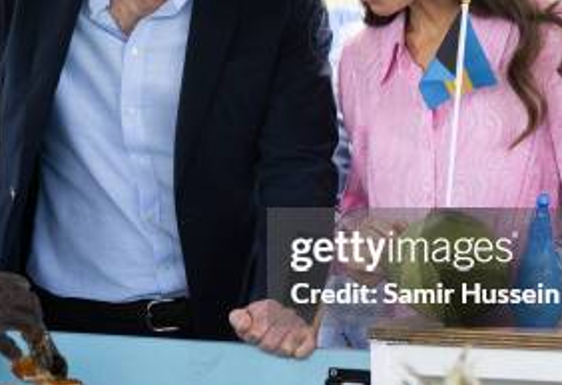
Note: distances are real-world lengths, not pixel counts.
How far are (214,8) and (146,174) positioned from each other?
295 mm

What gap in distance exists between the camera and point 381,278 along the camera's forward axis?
2.53 meters

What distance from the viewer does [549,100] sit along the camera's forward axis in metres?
2.78

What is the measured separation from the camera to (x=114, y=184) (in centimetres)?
283

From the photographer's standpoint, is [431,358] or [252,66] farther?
[252,66]

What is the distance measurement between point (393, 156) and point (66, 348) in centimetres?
63

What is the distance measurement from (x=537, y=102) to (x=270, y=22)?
45cm

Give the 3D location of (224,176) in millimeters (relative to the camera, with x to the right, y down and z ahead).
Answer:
(-92, -26, 2798)

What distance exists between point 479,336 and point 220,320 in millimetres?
589

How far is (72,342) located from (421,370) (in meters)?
0.53

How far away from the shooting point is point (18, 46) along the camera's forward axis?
2.86 meters

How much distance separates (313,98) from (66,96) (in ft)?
1.34

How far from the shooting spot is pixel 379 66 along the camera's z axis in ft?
9.46

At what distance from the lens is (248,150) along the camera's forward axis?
2827mm

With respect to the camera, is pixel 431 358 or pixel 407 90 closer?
pixel 431 358

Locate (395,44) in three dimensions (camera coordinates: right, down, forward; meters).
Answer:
(0.19, -0.24, 2.88)

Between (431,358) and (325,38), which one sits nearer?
(431,358)

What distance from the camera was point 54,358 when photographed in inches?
97.0

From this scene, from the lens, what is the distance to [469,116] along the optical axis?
280 cm

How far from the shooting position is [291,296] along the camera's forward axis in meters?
2.60

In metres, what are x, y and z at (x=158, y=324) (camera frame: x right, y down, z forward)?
(-0.20, 0.21, 2.80)
